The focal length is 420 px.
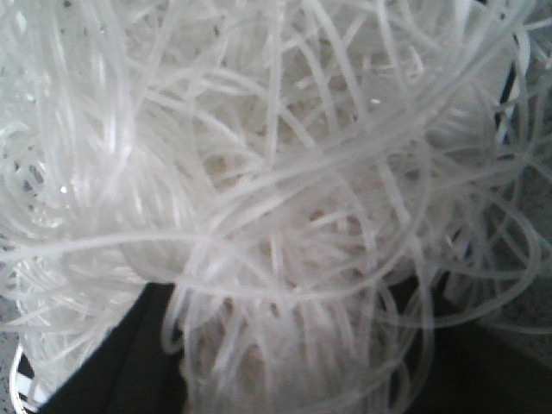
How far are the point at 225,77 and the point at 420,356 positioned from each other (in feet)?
0.260

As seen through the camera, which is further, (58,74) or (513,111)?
(513,111)

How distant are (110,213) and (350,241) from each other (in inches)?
2.51

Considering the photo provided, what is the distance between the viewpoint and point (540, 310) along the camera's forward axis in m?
0.154

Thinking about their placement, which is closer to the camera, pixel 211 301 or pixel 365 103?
pixel 211 301

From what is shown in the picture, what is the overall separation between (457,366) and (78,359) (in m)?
0.109

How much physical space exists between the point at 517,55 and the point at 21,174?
168 mm

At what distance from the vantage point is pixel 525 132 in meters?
0.173

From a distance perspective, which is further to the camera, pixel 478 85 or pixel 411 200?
pixel 478 85

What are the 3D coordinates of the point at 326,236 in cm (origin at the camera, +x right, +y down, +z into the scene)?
(1.3, 1.0, 10.2)

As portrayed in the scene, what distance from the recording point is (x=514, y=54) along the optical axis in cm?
14.2

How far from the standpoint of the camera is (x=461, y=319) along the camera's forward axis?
0.278 ft

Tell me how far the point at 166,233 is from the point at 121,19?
0.056m

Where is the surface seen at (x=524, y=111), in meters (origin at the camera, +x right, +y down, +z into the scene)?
(0.104, -0.035, 0.177)

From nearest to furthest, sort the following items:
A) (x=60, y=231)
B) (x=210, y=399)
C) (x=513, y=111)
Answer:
(x=210, y=399) < (x=60, y=231) < (x=513, y=111)

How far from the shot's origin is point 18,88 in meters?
0.132

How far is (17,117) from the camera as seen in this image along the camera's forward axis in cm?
13.8

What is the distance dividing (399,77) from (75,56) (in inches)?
3.53

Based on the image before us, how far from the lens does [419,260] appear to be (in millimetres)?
97

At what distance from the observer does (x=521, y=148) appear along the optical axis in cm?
15.6

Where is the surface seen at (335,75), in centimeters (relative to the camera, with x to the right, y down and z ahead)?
(1.6, -3.2, 11.2)

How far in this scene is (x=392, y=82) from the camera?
0.385ft

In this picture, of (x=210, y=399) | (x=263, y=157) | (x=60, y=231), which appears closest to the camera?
(x=210, y=399)
